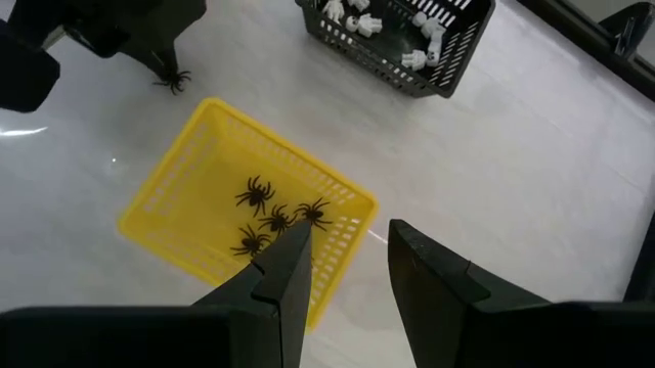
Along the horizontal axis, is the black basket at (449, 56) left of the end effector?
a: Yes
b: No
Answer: b
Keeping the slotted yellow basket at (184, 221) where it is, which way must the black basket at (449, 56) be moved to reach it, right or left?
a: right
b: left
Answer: b
